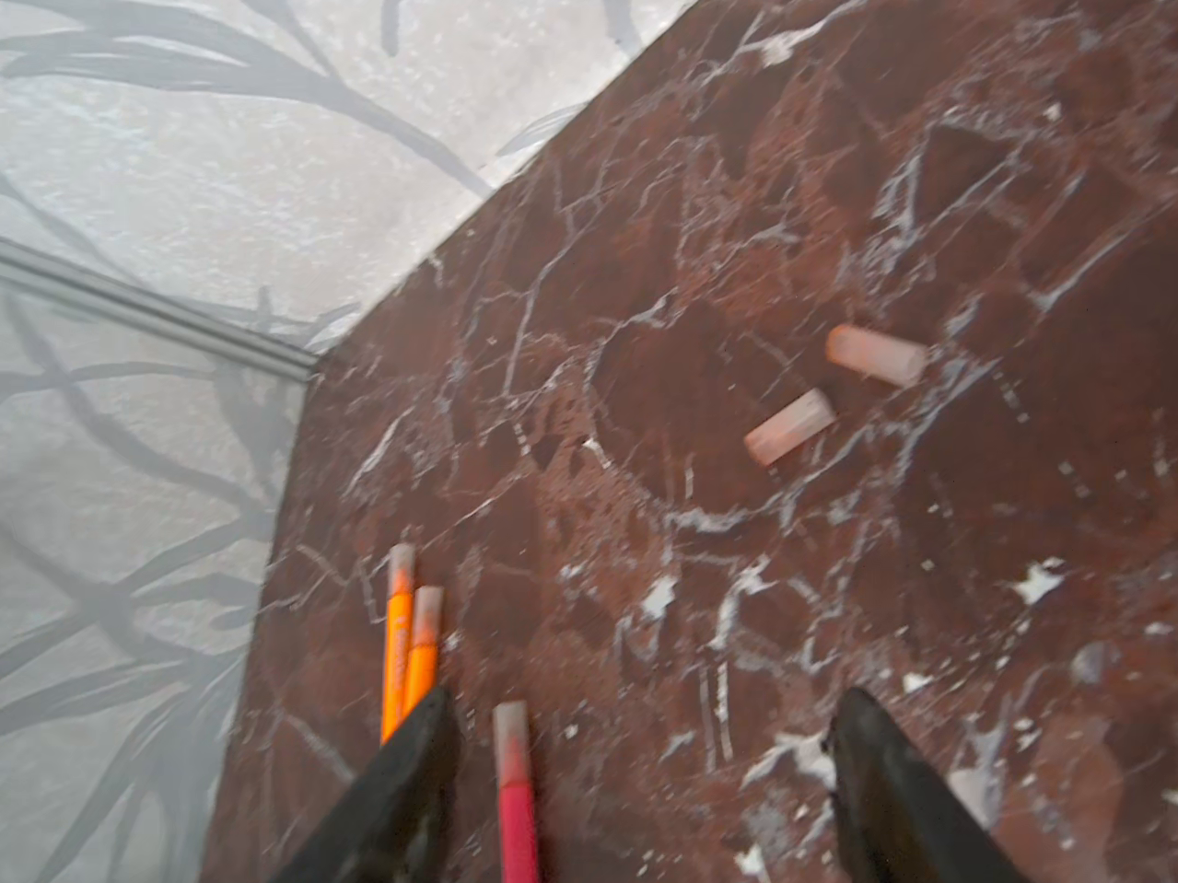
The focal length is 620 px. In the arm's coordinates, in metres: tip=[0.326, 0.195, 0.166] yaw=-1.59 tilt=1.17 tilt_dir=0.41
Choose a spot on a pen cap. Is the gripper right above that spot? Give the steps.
Pen cap: at (508, 714)
Going straight down, the gripper lands at: (986, 726)
Error right in the picture ~ -0.228 m
Error up in the picture ~ 0.011 m
Picture right, in the arm's axes = (cos(yaw), sin(yaw)) = (cos(-1.59), sin(-1.59)) = (-0.019, -1.000)
Picture up, in the arm's axes = (-sin(yaw), cos(yaw)) = (1.000, -0.019)
Move = error right * picture right + error up * picture up = -0.228 * (-0.019, -1.000) + 0.011 * (1.000, -0.019) = (0.015, 0.228) m
Target = tip + move = (0.326, 0.195) + (0.015, 0.228) = (0.341, 0.423) m
Distance to move = sqrt(0.015**2 + 0.228**2) = 0.228 m
Lined up (within 0.02 m)? 0.228 >= 0.02, so no
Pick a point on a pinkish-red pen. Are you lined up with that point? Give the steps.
Pinkish-red pen: at (515, 813)
Going straight down, the gripper lands at: (986, 726)
Error right in the picture ~ -0.217 m
Error up in the picture ~ -0.029 m
Picture right, in the arm's axes = (cos(yaw), sin(yaw)) = (cos(-1.59), sin(-1.59)) = (-0.019, -1.000)
Picture up, in the arm's axes = (-sin(yaw), cos(yaw)) = (1.000, -0.019)
Move = error right * picture right + error up * picture up = -0.217 * (-0.019, -1.000) + (-0.029) * (1.000, -0.019) = (-0.025, 0.218) m
Target = tip + move = (0.326, 0.195) + (-0.025, 0.218) = (0.301, 0.413) m
Distance to move = sqrt((-0.025)**2 + 0.218**2) = 0.219 m
Lined up (within 0.02 m)? 0.219 >= 0.02, so no
